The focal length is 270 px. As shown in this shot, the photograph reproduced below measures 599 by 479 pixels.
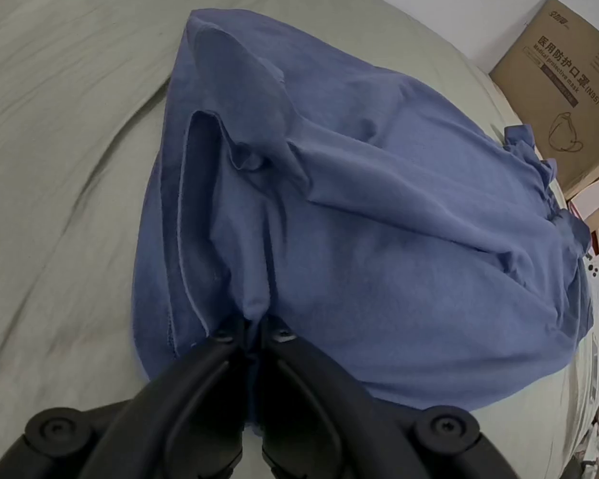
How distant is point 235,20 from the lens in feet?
0.502

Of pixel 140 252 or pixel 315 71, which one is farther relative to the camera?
pixel 315 71

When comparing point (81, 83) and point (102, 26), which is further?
point (102, 26)

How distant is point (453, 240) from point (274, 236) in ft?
0.389

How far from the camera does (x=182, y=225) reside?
4.03 inches

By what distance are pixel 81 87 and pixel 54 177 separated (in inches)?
2.46

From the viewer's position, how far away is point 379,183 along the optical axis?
138 millimetres

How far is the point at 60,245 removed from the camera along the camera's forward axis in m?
0.073

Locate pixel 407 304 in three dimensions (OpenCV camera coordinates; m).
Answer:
(0.054, 0.033, 0.129)

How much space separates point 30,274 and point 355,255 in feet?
0.451

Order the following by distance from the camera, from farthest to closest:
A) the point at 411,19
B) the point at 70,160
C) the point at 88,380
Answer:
the point at 411,19 → the point at 70,160 → the point at 88,380

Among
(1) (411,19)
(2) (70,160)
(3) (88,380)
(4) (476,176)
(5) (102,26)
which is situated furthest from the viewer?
(1) (411,19)

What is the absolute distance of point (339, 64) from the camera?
19.4 cm

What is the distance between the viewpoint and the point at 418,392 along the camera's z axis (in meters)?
0.118

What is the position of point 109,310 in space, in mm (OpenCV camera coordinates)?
(-62, 26, 75)

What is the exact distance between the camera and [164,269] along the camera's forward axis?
0.308ft

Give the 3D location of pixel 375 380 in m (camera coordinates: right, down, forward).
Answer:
(0.037, 0.065, 0.114)

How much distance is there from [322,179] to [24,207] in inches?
5.34

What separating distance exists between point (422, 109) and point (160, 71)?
0.224m

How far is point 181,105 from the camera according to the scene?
0.119 m

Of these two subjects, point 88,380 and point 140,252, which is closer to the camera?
point 88,380

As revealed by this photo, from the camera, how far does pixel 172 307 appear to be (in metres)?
0.091

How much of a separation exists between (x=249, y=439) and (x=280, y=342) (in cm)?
4.8
